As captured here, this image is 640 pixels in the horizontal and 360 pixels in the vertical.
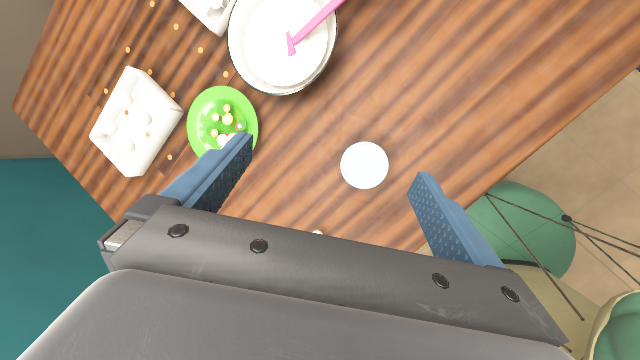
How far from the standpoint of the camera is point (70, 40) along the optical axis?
2.327 ft

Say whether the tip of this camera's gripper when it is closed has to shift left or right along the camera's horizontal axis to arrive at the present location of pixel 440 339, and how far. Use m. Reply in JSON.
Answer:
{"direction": "right", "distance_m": 0.016}

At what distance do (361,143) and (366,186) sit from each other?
95 mm

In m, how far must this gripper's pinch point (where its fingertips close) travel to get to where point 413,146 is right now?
0.42

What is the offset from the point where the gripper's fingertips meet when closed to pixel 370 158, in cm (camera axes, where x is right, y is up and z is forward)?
(10.1, 3.7, 33.8)

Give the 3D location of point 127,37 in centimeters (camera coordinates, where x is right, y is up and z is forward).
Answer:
(-56.3, 41.6, 65.6)

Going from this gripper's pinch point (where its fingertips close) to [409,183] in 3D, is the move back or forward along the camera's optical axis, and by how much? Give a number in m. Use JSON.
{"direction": "forward", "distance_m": 0.377}

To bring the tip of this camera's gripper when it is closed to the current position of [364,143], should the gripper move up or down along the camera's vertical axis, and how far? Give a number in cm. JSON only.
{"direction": "up", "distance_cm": 7.0}

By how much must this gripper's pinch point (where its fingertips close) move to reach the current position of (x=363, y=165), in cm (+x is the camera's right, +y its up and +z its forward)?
(8.6, 2.2, 34.3)

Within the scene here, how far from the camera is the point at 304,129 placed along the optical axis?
571 millimetres

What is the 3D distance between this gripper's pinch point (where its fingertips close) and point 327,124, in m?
0.42

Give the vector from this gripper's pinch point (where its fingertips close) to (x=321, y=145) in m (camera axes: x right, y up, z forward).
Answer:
(-0.006, 0.077, 0.414)

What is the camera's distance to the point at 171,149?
667 mm

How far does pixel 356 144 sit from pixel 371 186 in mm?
98

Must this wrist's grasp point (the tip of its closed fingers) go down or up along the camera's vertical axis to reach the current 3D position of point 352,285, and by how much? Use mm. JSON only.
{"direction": "down", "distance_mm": 36}

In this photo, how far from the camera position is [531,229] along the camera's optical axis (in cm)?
93.4

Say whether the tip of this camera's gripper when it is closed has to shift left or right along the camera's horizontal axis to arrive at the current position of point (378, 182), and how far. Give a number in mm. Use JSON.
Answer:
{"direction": "right", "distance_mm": 118}

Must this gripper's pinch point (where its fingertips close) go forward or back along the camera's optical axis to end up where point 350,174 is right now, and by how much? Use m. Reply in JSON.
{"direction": "forward", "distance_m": 0.352}

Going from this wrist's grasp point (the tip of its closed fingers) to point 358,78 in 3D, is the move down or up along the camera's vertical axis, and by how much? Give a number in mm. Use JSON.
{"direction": "up", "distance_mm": 229}

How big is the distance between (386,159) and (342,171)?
9.8cm
